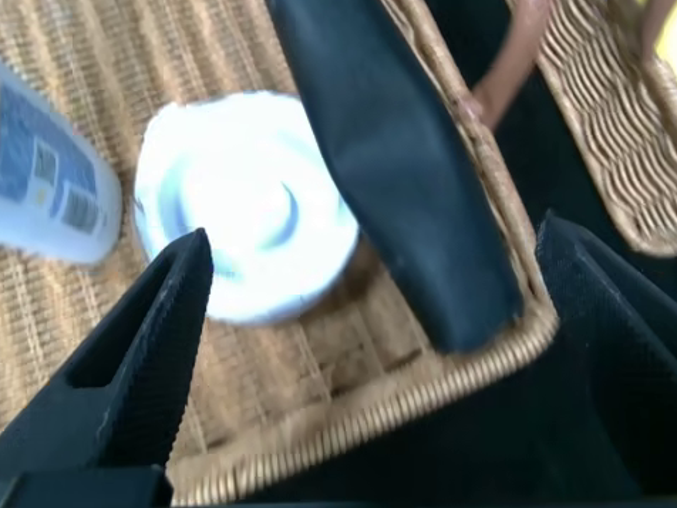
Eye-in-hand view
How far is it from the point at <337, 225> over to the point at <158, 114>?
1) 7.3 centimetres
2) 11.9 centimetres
2
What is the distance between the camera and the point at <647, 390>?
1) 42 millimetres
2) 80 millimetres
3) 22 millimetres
2
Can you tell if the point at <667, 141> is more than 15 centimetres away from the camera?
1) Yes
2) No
1
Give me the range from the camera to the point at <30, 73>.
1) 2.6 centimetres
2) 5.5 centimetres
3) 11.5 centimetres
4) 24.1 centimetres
4
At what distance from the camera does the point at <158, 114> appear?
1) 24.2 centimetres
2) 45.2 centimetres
1
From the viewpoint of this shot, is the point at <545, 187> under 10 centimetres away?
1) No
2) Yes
1
